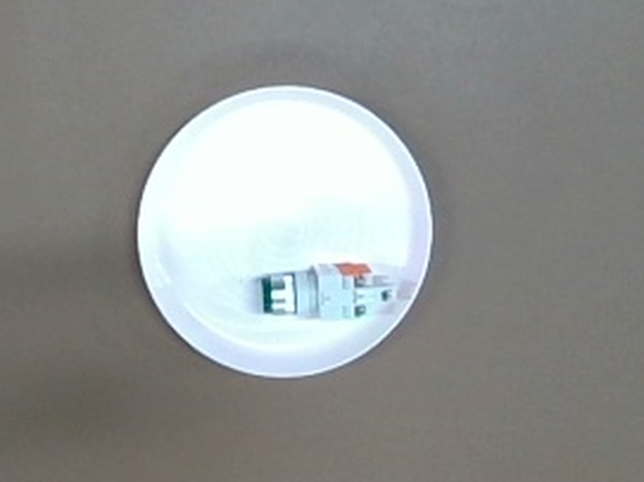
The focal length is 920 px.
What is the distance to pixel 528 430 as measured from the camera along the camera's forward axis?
636 millimetres

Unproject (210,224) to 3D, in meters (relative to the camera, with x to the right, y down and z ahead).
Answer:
(-0.073, -0.010, 0.587)

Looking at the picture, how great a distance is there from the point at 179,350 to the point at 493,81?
263 millimetres

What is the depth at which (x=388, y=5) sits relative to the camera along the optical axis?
0.59 meters

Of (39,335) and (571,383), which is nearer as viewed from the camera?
(39,335)

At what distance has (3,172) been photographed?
57.2cm

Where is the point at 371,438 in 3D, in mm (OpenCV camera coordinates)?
(32, 133, 625)

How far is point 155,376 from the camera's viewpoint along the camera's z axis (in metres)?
0.60

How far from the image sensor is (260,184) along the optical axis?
58.7cm

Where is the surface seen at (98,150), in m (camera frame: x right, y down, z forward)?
(-0.143, -0.058, 0.578)

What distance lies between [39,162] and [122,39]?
95 millimetres

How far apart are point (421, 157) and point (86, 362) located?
0.26m

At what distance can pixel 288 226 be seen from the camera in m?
0.59

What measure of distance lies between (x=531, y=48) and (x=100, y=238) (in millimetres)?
296

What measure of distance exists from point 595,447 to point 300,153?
0.28 m

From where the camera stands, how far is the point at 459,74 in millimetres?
597

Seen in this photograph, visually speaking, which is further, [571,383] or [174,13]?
[571,383]

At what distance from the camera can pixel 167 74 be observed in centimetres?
57.6

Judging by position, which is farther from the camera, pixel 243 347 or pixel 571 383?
pixel 571 383

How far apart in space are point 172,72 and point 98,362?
196mm

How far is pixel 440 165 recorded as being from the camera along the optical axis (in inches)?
23.76
